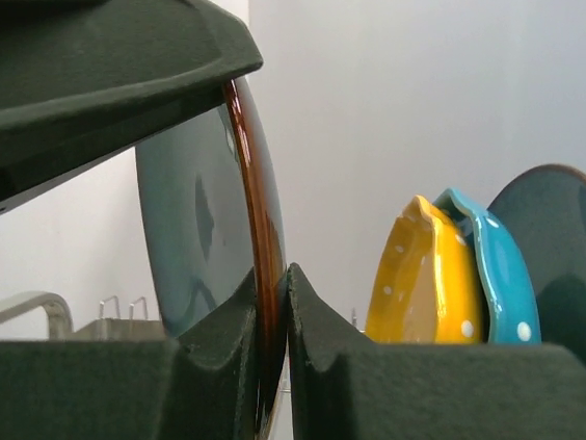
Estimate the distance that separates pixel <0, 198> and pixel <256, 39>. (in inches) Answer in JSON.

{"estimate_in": 24.0}

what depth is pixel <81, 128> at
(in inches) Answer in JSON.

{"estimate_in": 3.0}

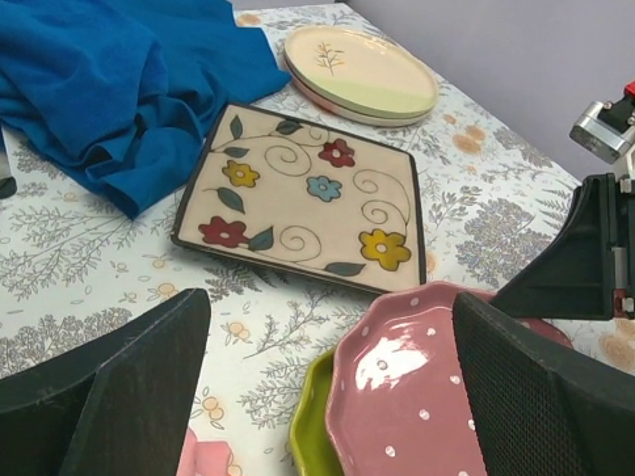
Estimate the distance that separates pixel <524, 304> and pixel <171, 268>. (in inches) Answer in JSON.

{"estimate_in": 10.4}

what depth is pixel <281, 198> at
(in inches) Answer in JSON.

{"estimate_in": 18.5}

